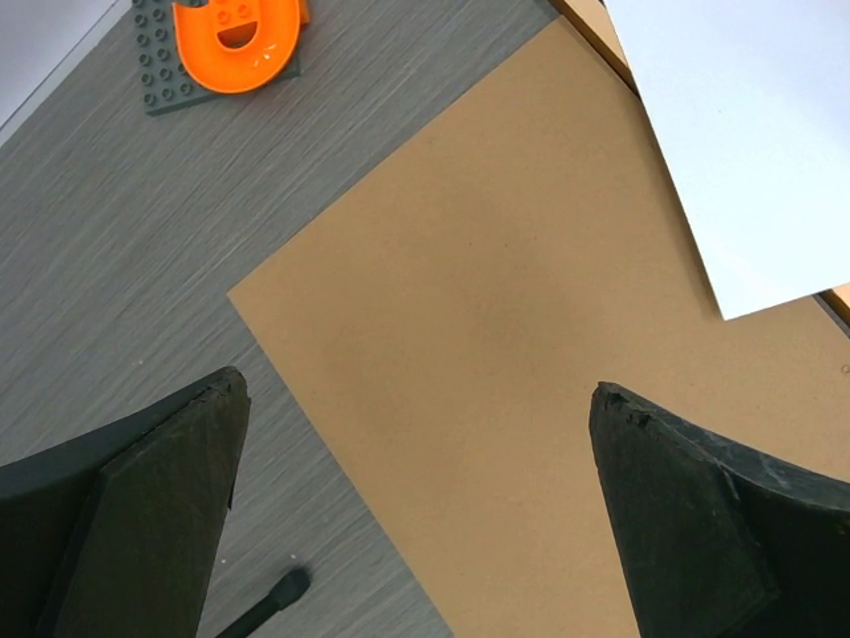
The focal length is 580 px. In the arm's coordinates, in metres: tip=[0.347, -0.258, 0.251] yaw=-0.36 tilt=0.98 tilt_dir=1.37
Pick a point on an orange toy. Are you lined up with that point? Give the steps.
Orange toy: pixel (237, 33)
Going straight down, the gripper lands at: (503, 379)
Offset right in the image ≈ -0.183 m
Offset up in the image ≈ 0.244 m
Image right, in the arm's axes = (cos(yaw), sin(yaw)) = (cos(-0.36), sin(-0.36)) = (0.936, -0.352)
Image up, in the arm's axes = (-sin(yaw), cos(yaw)) = (0.352, 0.936)
Move = offset right × image right + offset up × image up = -0.183 × (0.936, -0.352) + 0.244 × (0.352, 0.936) = (-0.085, 0.293) m
Target = tip + move = (0.347, -0.258) + (-0.085, 0.293) = (0.262, 0.035) m
Length of the move = √((-0.085)² + 0.293²) = 0.305 m
Lined up (within 0.02 m)? 0.305 ≥ 0.02, so no
